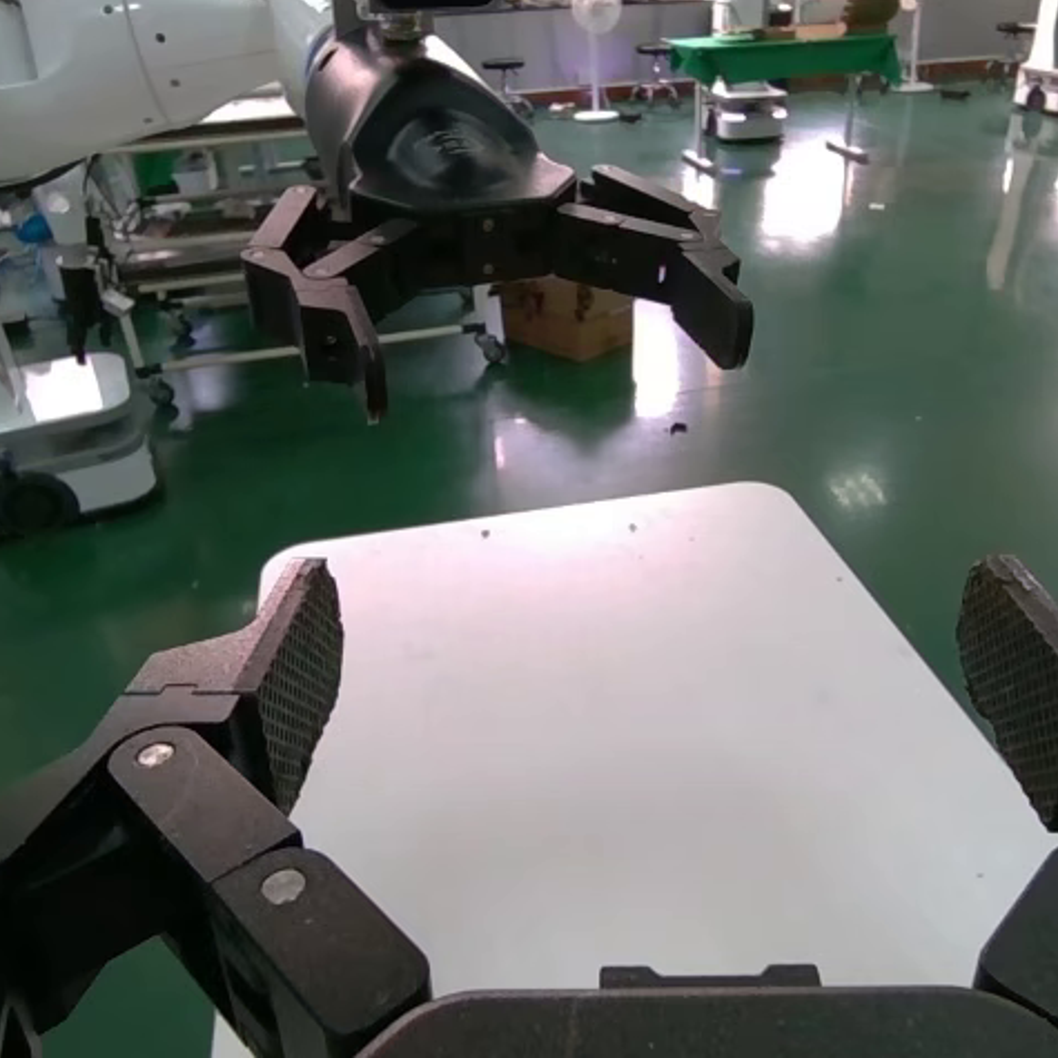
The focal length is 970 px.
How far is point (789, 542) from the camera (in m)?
0.979
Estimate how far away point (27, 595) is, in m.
2.022
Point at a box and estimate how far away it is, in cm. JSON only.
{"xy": [573, 321], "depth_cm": 293.8}
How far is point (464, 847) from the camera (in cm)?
67.9
